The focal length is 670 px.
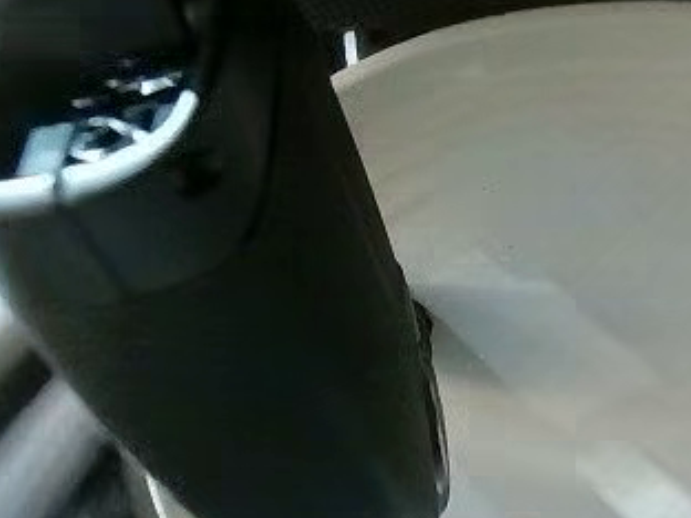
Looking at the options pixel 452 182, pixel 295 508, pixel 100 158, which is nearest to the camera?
pixel 100 158

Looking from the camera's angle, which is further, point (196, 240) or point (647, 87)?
point (647, 87)

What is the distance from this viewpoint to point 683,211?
111mm

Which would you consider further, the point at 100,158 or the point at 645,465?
the point at 645,465

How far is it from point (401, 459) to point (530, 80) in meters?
0.056

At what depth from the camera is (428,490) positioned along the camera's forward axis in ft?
0.274

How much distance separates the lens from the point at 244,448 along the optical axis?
69mm

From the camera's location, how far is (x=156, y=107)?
0.182 feet

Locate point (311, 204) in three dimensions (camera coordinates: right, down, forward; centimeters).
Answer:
(-0.3, -0.5, 6.0)

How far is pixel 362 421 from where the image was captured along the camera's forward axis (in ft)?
0.227

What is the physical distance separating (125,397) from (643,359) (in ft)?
0.317

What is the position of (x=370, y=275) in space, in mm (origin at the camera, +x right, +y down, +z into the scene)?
(3, 2, 68)

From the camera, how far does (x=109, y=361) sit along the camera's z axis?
63 mm

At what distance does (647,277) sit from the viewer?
4.57 inches

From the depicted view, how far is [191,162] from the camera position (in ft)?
0.178

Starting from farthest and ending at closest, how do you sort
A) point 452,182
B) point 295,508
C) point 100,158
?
point 452,182
point 295,508
point 100,158

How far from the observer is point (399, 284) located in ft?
0.257

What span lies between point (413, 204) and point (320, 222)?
2.13 inches

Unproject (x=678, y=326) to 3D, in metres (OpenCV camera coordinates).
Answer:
(0.062, 0.013, 0.118)

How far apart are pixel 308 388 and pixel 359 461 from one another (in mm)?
12

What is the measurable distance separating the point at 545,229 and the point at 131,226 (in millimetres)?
79

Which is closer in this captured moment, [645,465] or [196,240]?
[196,240]
